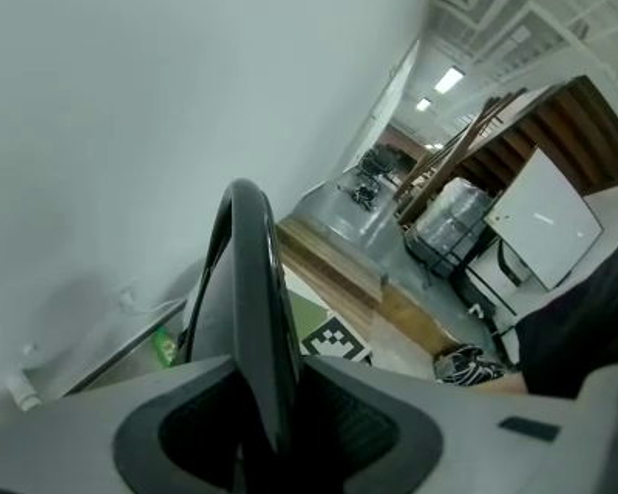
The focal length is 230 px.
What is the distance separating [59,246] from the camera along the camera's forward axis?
266mm

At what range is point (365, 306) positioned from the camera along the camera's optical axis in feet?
5.992

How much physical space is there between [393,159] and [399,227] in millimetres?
2840

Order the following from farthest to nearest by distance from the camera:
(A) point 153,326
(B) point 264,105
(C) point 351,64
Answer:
1. (C) point 351,64
2. (A) point 153,326
3. (B) point 264,105

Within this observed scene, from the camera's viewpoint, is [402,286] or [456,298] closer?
[402,286]

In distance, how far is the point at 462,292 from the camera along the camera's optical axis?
2.689m

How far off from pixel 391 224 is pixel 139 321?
339.0cm

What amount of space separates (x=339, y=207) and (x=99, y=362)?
100.29 inches

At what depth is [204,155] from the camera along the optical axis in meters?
0.516

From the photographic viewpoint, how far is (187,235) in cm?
68.9

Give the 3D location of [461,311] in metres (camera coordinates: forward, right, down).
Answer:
(2.433, 1.739, 0.724)

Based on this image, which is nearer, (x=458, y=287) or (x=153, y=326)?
(x=153, y=326)

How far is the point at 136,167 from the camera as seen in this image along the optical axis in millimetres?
345

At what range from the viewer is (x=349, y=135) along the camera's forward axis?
2.236m

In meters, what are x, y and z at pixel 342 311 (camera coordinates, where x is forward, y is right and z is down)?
(1.641, 0.240, 0.455)

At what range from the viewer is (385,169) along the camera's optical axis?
559.4 cm

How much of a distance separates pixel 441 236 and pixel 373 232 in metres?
0.844

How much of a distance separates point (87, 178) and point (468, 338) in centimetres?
280.9

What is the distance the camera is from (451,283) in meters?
2.895

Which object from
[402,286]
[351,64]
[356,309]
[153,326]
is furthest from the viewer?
[402,286]

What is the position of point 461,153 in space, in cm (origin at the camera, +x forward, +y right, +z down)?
(309.1, 229.5, -135.8)

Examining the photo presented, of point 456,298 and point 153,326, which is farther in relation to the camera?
point 456,298

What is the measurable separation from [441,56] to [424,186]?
6.519 feet
